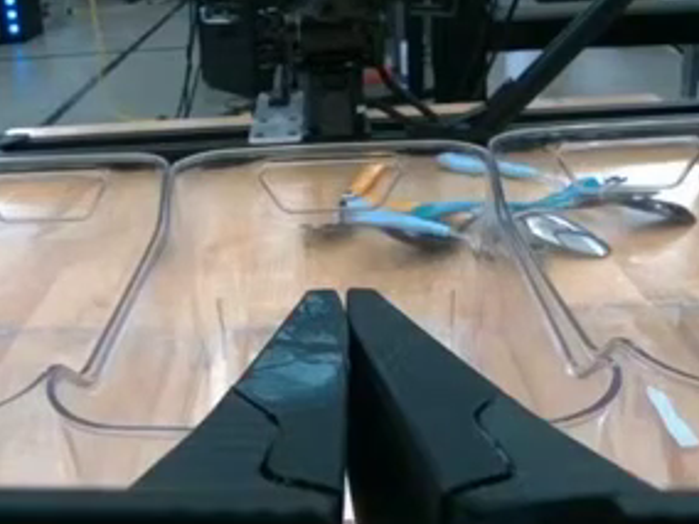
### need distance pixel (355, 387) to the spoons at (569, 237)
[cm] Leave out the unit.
50.7

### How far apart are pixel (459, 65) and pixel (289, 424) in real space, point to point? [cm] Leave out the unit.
109.0

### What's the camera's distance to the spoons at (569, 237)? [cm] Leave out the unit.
57.1

